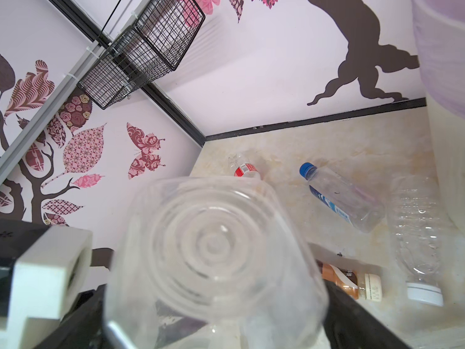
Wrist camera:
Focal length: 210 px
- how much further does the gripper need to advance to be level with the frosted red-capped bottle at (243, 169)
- The frosted red-capped bottle at (243, 169): 421 mm.
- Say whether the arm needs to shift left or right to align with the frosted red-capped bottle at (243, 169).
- Right.
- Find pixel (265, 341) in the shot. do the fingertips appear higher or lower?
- The fingertips are higher in the shot.
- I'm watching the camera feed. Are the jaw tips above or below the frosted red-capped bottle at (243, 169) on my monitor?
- The jaw tips appear below the frosted red-capped bottle at (243, 169) in the image.
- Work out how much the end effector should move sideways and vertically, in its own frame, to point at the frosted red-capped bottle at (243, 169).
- The gripper should go 60 mm to the right and 133 mm down.
